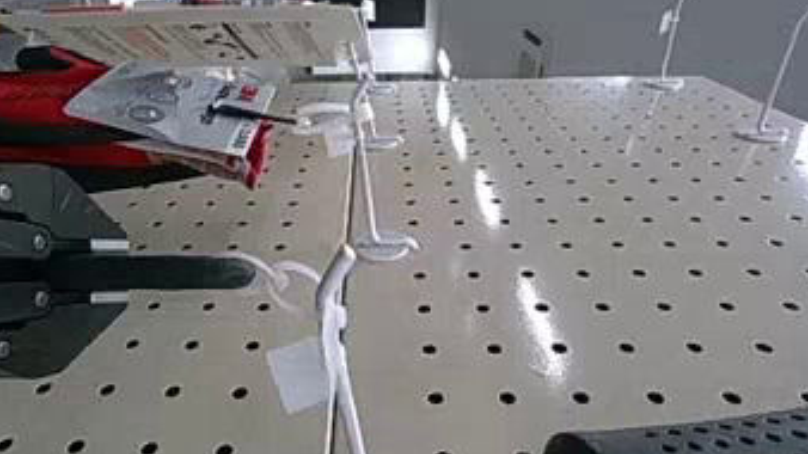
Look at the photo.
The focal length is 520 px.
For the white tag at 295,359, the width is 1.2 cm.
Measured from the camera, the farther of the white hook at 766,135 and the pegboard at 610,299 is the white hook.
The depth of the white tag at 295,359 is 12.6 cm.
